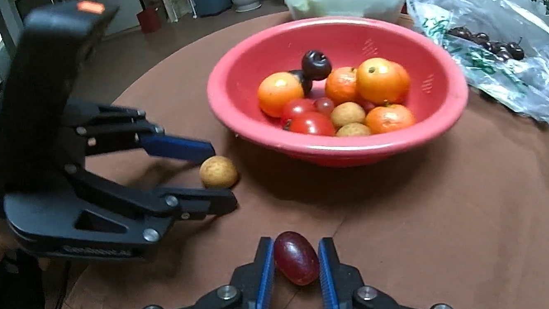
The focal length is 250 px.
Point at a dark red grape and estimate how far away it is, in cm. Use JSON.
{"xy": [296, 258], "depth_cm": 11.1}
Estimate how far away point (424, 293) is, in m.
0.120
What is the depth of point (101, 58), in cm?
218.2
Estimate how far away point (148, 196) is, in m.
0.118
